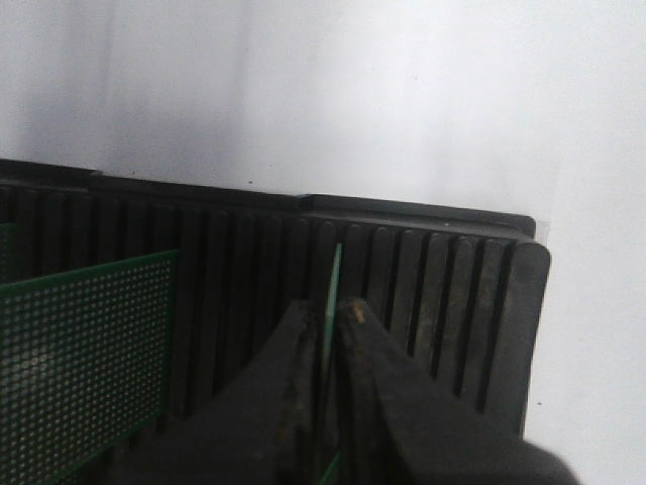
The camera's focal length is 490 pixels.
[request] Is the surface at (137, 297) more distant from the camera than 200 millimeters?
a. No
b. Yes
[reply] a
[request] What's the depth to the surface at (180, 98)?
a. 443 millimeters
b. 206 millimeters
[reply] b
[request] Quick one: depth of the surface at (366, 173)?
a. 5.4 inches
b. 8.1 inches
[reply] b
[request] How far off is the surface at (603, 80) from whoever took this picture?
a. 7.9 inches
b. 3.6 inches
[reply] a
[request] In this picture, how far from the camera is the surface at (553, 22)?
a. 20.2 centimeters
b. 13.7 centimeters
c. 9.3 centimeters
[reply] a
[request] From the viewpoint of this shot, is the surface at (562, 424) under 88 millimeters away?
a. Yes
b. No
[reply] b
